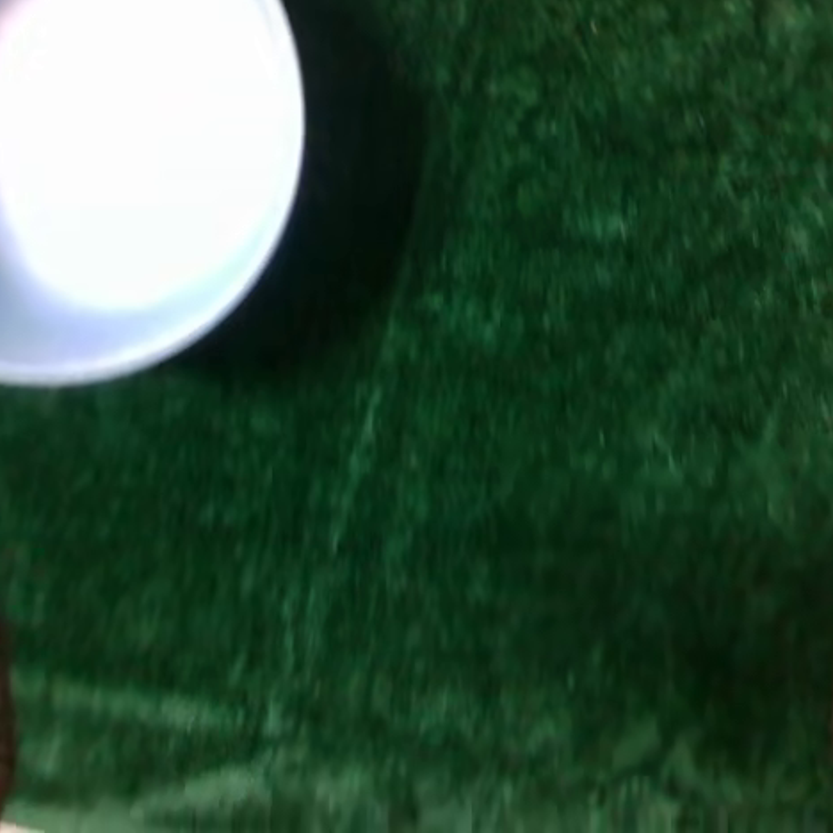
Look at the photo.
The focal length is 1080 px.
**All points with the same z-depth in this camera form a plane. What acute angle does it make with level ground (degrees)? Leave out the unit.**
16

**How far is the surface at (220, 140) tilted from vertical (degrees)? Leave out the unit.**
88

